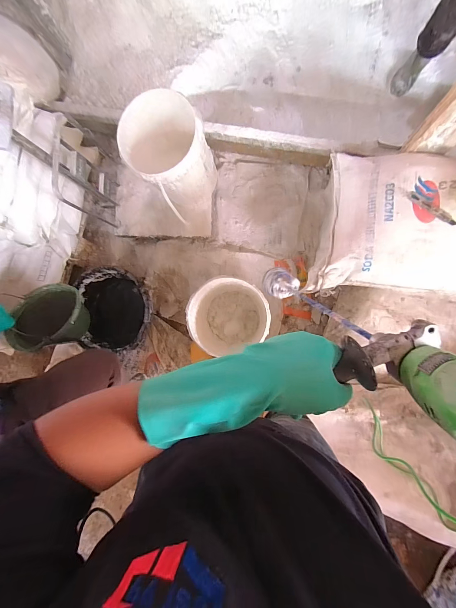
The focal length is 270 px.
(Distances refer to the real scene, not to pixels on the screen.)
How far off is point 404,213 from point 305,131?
0.848 metres

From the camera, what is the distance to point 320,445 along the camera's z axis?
55.7 centimetres

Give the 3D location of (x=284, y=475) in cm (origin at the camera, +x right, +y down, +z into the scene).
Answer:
(6.2, 19.1, 30.3)

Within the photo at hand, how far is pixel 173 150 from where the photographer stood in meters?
1.169

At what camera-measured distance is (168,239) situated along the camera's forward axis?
142.5 centimetres

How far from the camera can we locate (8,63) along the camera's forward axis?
3.691 ft

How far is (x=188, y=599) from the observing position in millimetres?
166

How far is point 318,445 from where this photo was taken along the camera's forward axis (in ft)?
1.806

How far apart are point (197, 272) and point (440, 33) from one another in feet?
4.547

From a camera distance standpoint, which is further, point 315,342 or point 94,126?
point 94,126

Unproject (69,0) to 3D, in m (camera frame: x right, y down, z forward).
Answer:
(-0.685, -1.309, 1.177)

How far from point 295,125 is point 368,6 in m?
0.707

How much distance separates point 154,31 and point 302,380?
1.767 meters

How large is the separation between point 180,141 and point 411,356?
1.216 metres

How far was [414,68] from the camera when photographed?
1.259 metres

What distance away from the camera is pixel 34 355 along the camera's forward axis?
143.4cm

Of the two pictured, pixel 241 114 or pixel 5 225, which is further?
pixel 241 114

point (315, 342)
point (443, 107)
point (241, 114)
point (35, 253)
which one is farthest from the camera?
point (241, 114)

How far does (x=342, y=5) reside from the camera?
138.2 cm

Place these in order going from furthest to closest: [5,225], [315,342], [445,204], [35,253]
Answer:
[35,253]
[5,225]
[445,204]
[315,342]

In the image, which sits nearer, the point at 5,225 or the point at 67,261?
the point at 5,225

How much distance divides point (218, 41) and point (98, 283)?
54.29 inches

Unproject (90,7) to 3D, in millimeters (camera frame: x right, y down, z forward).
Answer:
(-600, -1290, 1187)
